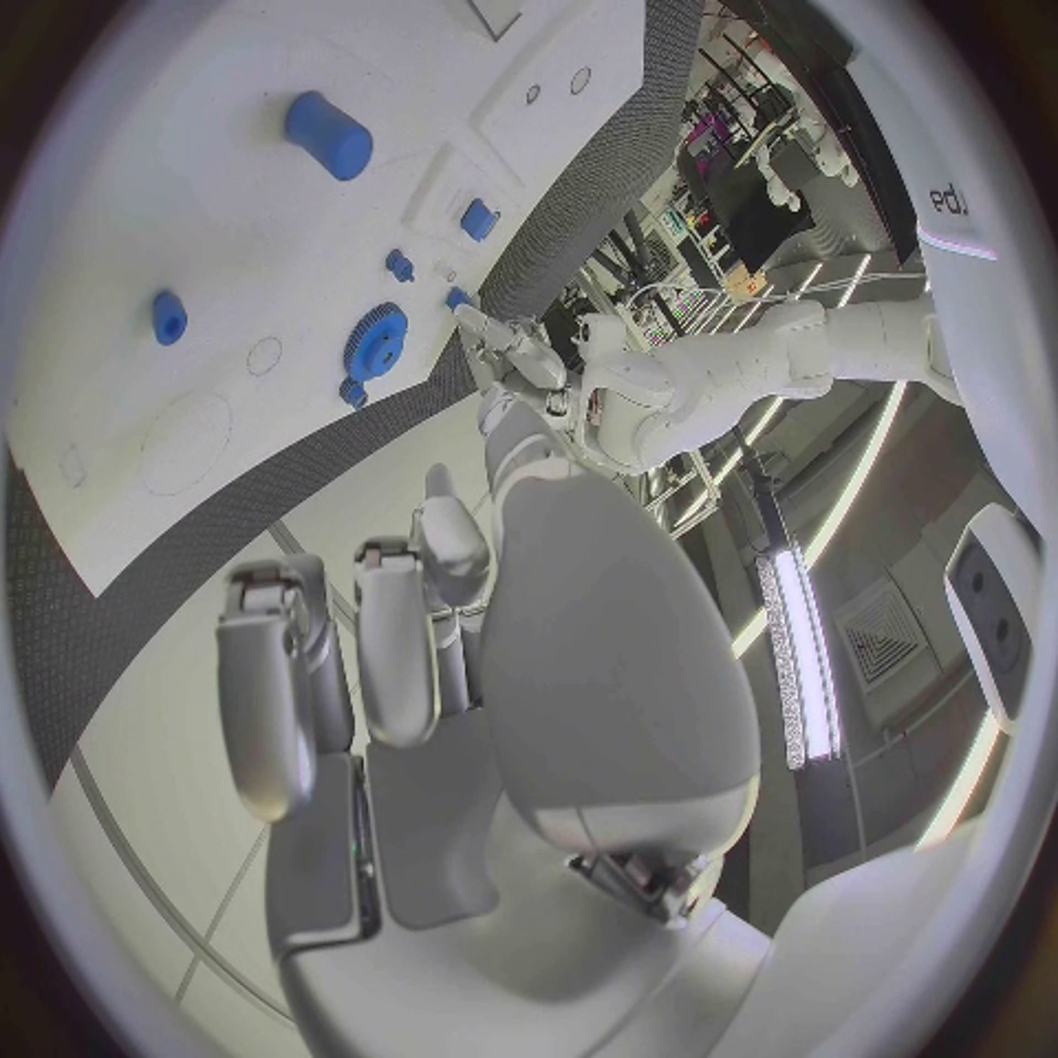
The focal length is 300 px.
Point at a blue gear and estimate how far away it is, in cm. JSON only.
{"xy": [375, 342], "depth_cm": 20.6}
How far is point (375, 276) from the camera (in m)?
0.170
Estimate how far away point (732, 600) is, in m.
2.334
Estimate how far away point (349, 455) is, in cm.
35.7
